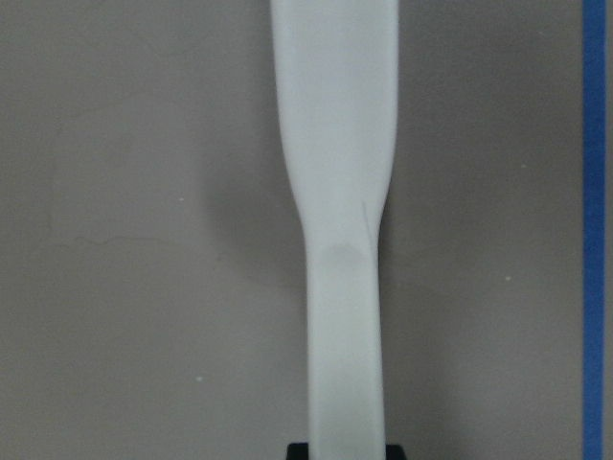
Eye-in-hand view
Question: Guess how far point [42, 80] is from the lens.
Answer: 0.235 m

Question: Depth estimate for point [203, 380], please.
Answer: 0.254 m

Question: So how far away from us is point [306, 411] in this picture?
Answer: 0.250 m

